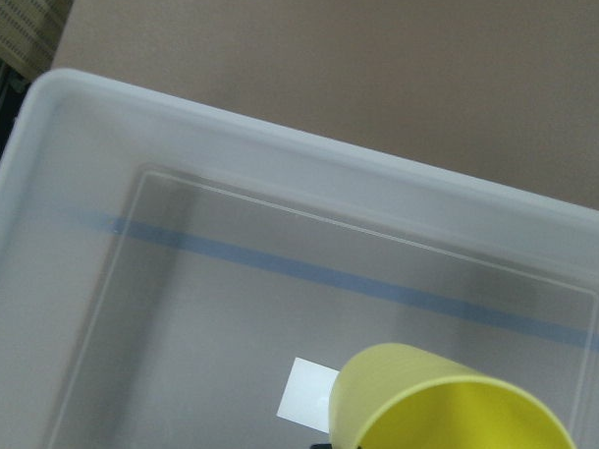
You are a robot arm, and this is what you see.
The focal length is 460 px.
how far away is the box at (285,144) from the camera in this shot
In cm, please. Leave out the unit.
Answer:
19.1
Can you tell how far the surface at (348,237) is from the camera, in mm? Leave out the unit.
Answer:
280
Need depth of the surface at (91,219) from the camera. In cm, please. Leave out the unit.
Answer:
25.4
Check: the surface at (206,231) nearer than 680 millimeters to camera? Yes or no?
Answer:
yes
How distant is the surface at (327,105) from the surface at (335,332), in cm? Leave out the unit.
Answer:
14.2
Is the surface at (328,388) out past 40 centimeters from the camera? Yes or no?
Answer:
no
